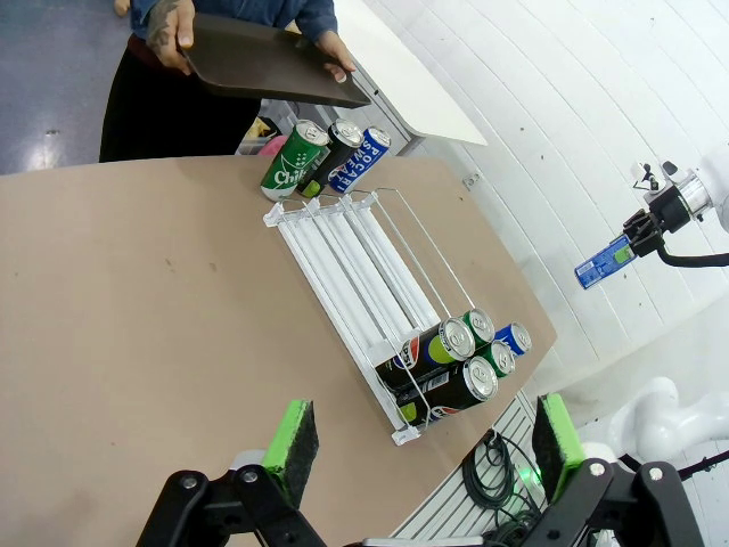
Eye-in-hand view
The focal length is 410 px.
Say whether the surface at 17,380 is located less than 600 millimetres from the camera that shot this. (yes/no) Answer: yes
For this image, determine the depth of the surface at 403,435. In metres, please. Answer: 0.532 metres
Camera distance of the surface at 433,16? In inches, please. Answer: 79.3 inches
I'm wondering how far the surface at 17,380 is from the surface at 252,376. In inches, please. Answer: 10.4 inches
